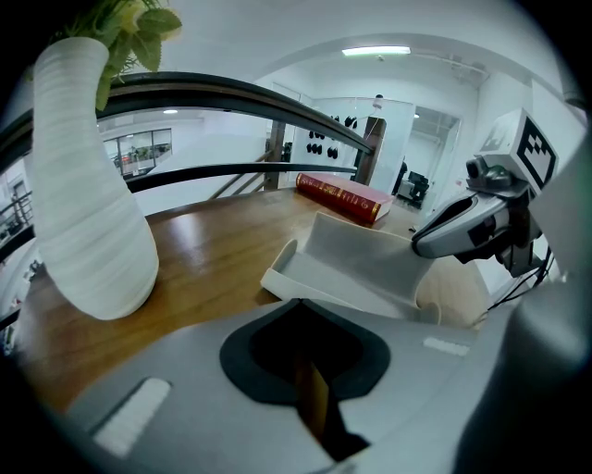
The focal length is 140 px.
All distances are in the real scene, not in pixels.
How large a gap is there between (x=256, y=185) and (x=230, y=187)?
42.3 cm

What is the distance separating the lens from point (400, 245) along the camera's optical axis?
0.460ft

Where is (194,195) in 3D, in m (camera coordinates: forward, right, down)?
(1.434, -1.262, -0.460)

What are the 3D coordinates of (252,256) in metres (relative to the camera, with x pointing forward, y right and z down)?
(0.161, -0.056, 0.028)

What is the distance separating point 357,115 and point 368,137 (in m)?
2.419

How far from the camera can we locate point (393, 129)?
2.214 metres

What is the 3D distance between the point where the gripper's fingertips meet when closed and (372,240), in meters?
0.095

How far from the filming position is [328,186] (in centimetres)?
35.7

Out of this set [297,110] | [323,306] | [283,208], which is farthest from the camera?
[297,110]

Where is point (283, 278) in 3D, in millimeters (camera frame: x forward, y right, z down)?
(128, -15, 42)

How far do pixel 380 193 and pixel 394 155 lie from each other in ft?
10.520

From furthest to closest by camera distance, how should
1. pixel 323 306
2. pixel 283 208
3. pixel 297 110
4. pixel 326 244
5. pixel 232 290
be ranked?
1. pixel 297 110
2. pixel 283 208
3. pixel 326 244
4. pixel 232 290
5. pixel 323 306

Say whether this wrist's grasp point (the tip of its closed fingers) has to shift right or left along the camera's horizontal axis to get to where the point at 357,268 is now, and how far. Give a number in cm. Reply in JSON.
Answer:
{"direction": "right", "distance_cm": 5.8}

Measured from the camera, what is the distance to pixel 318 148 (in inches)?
129.95

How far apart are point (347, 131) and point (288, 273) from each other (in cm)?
78.6

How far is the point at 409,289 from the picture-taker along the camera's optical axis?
13.0 cm

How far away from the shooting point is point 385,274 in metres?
0.140

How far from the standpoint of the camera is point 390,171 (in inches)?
105.31

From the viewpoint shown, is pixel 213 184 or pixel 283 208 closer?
pixel 283 208

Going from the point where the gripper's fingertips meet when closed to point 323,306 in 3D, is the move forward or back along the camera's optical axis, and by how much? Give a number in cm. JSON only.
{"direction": "back", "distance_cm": 1.8}

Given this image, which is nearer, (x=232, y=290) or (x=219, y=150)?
(x=232, y=290)

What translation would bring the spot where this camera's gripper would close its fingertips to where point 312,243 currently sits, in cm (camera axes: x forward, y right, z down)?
(5.9, 0.8, -4.1)

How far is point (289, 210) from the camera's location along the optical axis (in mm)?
288

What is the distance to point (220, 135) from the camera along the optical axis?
4.602 feet

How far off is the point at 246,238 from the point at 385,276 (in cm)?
18.2

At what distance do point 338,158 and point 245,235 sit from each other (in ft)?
11.840

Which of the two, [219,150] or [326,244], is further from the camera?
[219,150]
